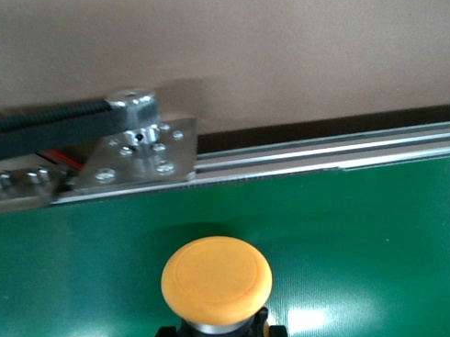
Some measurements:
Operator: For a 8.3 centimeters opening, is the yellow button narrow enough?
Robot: Yes.
